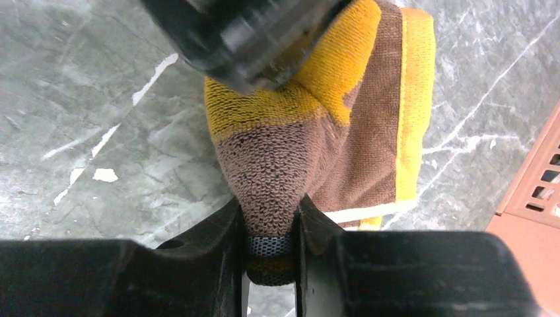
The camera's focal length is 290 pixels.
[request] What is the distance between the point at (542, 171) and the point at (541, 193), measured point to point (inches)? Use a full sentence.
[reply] Measured point to point, the point at (542, 171) and the point at (541, 193) are 1.0in apart.
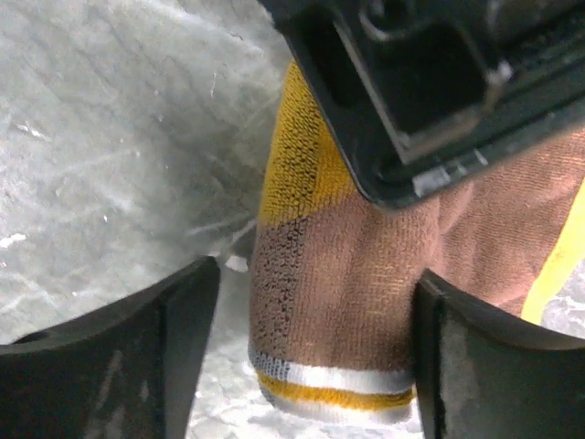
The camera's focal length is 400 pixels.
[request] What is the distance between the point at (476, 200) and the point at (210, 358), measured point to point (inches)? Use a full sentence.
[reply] Measured point to point, the point at (476, 200) and the point at (210, 358) are 5.1in apart.
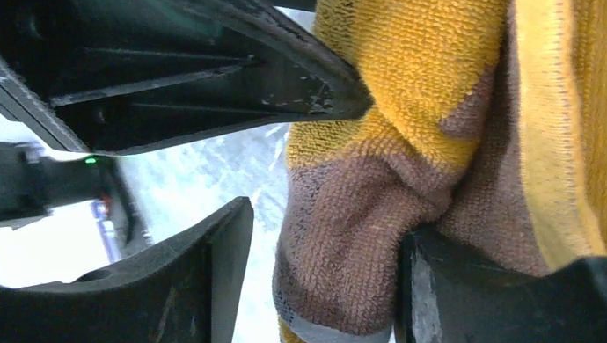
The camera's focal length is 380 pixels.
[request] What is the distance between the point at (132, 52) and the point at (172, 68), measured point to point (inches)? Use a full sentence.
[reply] Measured point to point, the point at (132, 52) and the point at (172, 68) are 0.4in apart.
